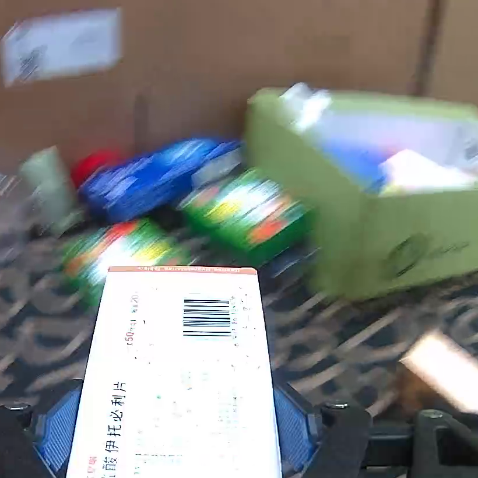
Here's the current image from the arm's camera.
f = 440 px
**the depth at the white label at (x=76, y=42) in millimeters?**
Maybe 272 mm.

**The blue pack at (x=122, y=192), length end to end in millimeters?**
Best guess, 121 mm.

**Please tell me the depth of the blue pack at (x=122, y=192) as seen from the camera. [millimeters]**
Around 286 mm.

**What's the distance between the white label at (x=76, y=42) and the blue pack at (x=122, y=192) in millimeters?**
roughly 117 mm

